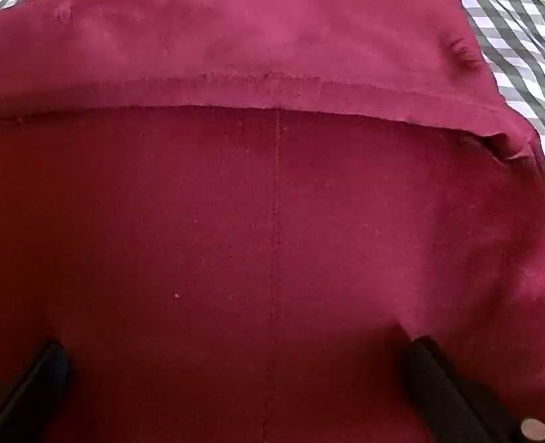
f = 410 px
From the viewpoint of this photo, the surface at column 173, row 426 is 9.5 cm away.
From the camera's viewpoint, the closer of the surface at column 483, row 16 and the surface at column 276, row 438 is the surface at column 276, row 438.
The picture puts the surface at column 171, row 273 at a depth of 12.2 cm.
